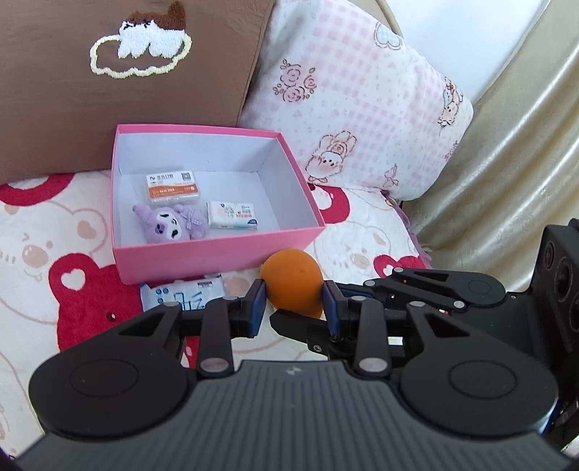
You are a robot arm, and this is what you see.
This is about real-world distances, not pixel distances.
Input: how far away is the spot at (x=236, y=195) from the spot at (x=321, y=178)
Output: Roughly 8.4 inches.
Input: Not the pixel distance, the real one: how far is the spot at (x=339, y=312) from the spot at (x=490, y=72)?
Output: Roughly 43.1 inches.
Input: How far back from the lens is the spot at (x=490, y=72)?
Output: Roughly 26.8 inches.
Input: Please report the distance between the lens and the spot at (x=236, y=195).
Output: Roughly 19.3 inches.
Input: Next: the spot at (x=321, y=178) or the spot at (x=198, y=276), which is closer to the camera?
Output: The spot at (x=198, y=276).
